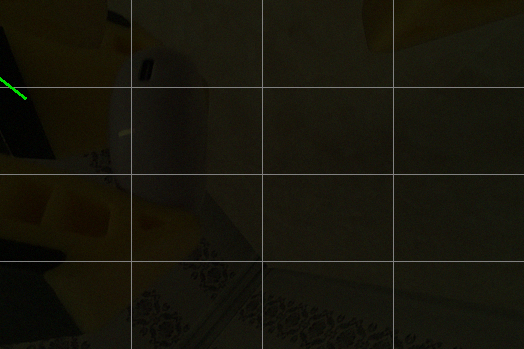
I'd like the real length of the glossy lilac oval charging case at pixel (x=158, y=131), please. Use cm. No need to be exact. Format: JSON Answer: {"estimate_cm": 4}
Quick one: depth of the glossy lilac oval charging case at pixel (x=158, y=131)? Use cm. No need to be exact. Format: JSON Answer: {"estimate_cm": 10}
